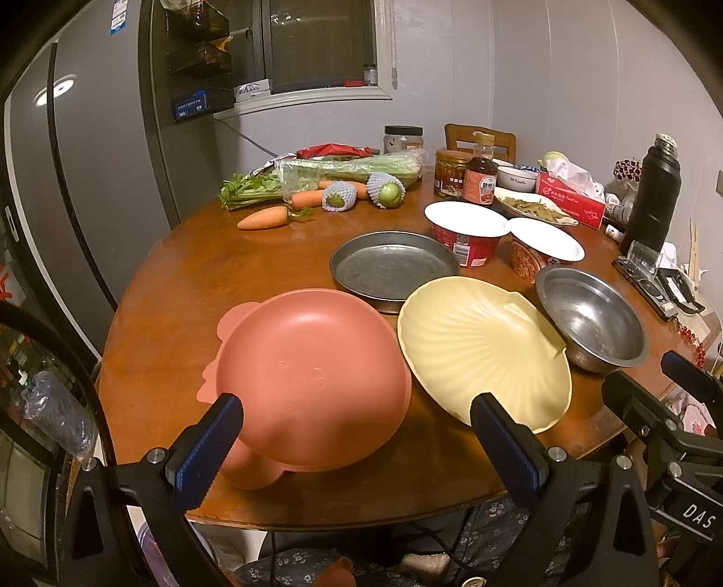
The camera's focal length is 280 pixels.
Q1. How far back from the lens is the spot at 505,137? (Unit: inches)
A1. About 42.1 inches.

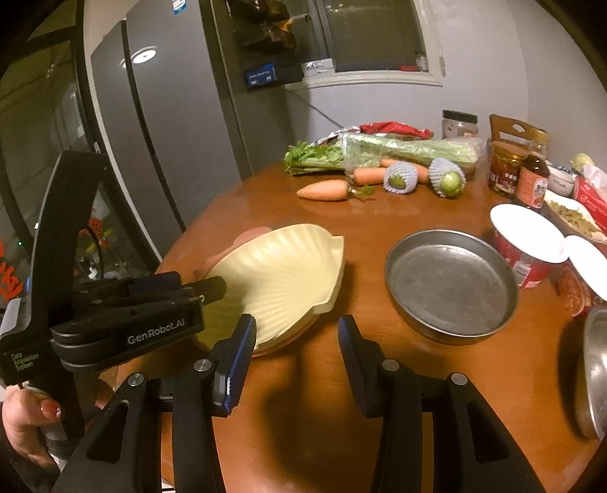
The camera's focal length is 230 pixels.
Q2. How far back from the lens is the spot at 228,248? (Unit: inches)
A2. About 12.1 inches.

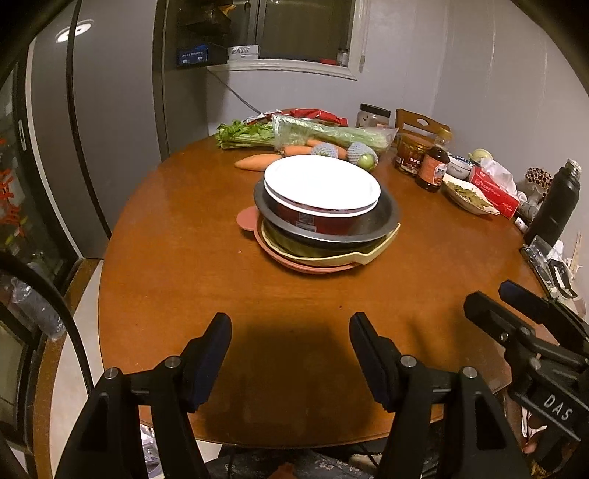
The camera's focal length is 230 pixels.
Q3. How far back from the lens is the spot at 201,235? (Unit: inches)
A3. About 10.1 inches.

